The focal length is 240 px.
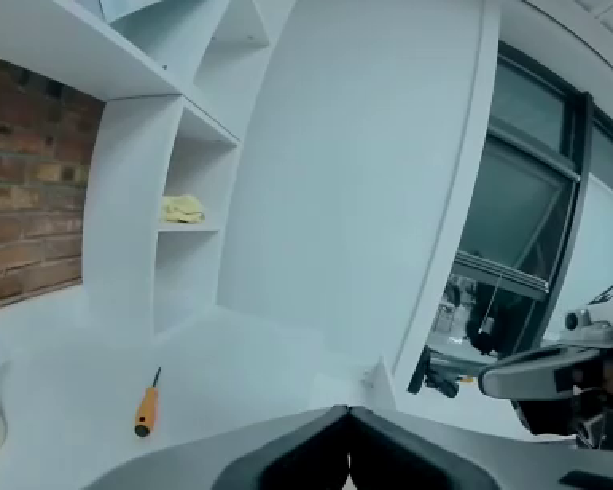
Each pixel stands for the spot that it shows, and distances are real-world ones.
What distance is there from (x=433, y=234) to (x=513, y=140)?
2.864ft

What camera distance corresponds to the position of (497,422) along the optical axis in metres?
0.826

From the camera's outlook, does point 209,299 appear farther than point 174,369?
Yes

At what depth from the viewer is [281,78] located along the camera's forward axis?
97.5cm

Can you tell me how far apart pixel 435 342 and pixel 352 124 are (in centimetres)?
133.1

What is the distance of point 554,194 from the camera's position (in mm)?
1130

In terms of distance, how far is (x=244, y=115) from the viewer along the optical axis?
0.676 m

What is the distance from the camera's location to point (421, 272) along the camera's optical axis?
0.937 meters

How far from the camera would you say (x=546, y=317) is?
103.6cm

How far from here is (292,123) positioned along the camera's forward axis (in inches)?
38.47

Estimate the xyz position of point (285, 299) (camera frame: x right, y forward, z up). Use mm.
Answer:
(-92, 1015, -232)

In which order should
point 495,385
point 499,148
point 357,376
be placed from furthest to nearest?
point 499,148 > point 357,376 > point 495,385

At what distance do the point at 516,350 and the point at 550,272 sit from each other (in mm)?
590

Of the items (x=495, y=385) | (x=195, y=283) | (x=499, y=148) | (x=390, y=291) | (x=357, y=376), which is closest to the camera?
(x=495, y=385)

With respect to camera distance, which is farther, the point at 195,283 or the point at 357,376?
the point at 195,283

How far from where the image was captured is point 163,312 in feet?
1.961

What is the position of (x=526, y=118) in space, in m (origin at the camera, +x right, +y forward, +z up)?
(1.411, 1.173, 0.936)

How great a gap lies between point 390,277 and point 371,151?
1.715 feet

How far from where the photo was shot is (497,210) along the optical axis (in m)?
1.202

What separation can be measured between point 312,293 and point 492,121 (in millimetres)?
1370

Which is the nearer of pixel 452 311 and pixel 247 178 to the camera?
pixel 247 178

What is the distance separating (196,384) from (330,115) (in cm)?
101.2

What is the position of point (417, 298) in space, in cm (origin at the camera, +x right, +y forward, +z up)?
(47.7, 94.2, -22.1)
